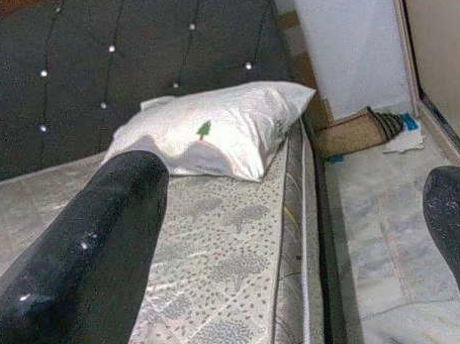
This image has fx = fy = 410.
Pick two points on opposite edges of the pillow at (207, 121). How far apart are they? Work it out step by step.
True size ~ 22.8 cm
Endpoints: (204, 174), (210, 92)
Size in pixels = sqrt((210 - 204)**2 + (174 - 92)**2) = 82 px
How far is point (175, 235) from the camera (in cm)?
87.2
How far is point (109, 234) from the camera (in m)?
0.07
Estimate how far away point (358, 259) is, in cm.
119.8
